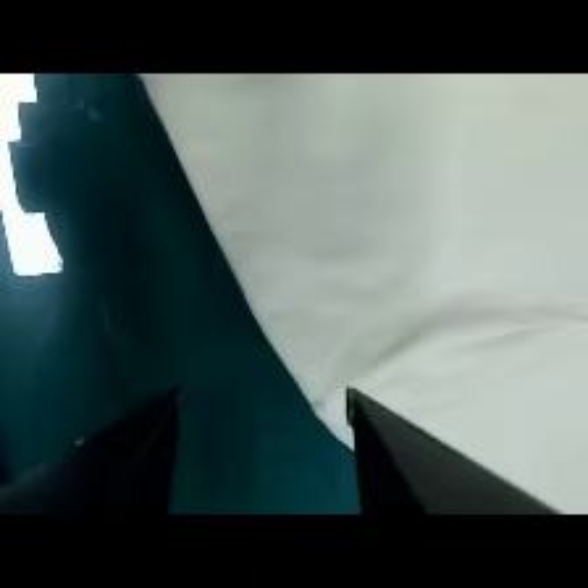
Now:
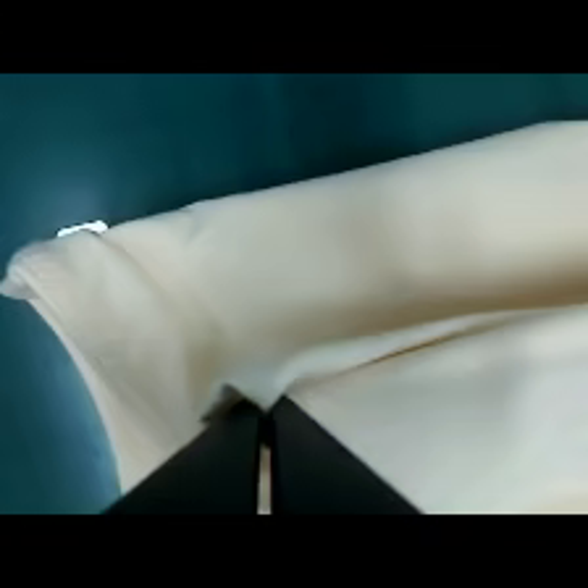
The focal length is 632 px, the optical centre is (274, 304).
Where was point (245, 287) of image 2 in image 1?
out of view
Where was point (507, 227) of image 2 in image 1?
out of view
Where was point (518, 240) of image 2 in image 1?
out of view
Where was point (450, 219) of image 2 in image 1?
out of view
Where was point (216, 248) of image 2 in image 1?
out of view
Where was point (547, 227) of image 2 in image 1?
out of view
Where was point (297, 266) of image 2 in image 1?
out of view
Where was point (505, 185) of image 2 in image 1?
out of view
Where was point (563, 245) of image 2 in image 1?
out of view
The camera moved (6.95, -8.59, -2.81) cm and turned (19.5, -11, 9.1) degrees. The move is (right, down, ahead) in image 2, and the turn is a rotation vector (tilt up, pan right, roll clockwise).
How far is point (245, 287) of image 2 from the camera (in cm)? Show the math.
Match in image 1: out of view, so can't triangulate
Depth by eye ≈ 21.2 cm
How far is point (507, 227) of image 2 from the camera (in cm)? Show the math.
Match in image 1: out of view, so can't triangulate
Depth by eye ≈ 22.1 cm
